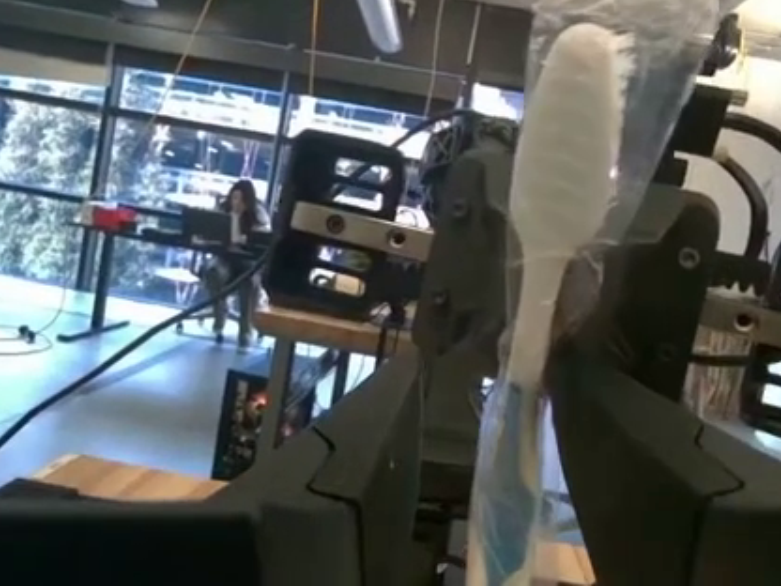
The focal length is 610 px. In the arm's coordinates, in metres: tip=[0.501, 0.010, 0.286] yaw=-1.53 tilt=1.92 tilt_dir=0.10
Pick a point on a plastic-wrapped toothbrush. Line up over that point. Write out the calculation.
Plastic-wrapped toothbrush: pixel (505, 464)
Where the gripper would land: (473, 468)
Error right in the image ≈ 0.005 m
Error up in the image ≈ -0.005 m
Image right, in the arm's axes = (cos(yaw), sin(yaw)) = (cos(-1.53), sin(-1.53)) = (0.041, -0.999)
Image up, in the arm's axes = (-sin(yaw), cos(yaw)) = (0.999, 0.041)
Move = error right × image right + error up × image up = 0.005 × (0.041, -0.999) + (-0.005) × (0.999, 0.041) = (-0.005, -0.005) m
Goal = tip + move = (0.501, 0.010) + (-0.005, -0.005) = (0.496, 0.005) m
Distance to move = √((-0.005)² + (-0.005)²) = 0.007 m
Lined up before the move (within 0.02 m)? 0.007 < 0.02, so yes
